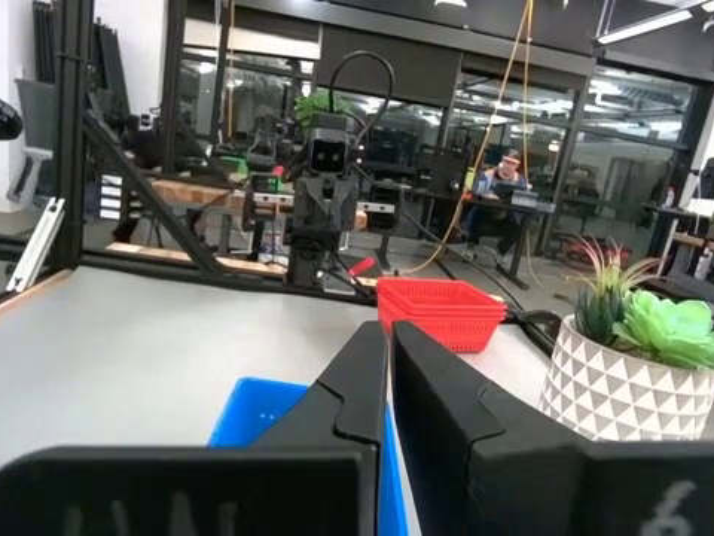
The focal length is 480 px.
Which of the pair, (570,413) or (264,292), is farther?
(264,292)

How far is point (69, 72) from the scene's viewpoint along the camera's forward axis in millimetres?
677

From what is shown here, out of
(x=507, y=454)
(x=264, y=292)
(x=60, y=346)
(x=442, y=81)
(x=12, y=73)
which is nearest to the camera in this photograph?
(x=507, y=454)

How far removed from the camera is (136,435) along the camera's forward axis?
37.7 centimetres

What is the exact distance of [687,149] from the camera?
462.7 centimetres

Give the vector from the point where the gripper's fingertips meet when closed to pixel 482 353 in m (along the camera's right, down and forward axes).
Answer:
(0.161, 0.098, 0.553)

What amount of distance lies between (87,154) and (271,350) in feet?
1.486

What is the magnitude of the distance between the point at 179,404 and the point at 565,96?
4.843 meters

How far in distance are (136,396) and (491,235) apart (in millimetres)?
4609

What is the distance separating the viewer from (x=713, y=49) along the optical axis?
4.445 meters

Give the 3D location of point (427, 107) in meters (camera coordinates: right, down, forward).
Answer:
(0.650, -1.476, 4.472)

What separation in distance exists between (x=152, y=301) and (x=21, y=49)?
11.791ft

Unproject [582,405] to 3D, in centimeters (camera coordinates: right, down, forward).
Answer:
(18.9, 11.6, 40.8)

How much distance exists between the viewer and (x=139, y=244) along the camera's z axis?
2.898 feet

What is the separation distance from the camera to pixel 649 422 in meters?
0.380

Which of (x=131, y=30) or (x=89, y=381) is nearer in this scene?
(x=89, y=381)

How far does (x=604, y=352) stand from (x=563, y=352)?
0.046 metres

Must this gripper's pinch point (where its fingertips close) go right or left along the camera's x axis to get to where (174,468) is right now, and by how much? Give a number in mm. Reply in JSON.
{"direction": "left", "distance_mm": 22}

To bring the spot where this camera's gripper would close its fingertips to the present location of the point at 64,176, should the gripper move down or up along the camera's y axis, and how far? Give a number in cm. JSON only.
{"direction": "up", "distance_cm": 15.2}

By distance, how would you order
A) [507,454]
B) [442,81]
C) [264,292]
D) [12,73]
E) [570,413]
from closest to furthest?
[507,454] → [570,413] → [264,292] → [12,73] → [442,81]

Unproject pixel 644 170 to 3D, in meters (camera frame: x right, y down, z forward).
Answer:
(2.771, -0.940, 4.668)

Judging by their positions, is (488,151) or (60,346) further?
(488,151)

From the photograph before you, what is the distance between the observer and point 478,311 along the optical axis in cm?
62.9

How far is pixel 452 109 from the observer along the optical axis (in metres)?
4.448

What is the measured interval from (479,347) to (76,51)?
0.700 meters

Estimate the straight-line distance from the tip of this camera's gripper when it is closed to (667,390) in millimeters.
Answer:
357

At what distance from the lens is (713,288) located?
337.0cm
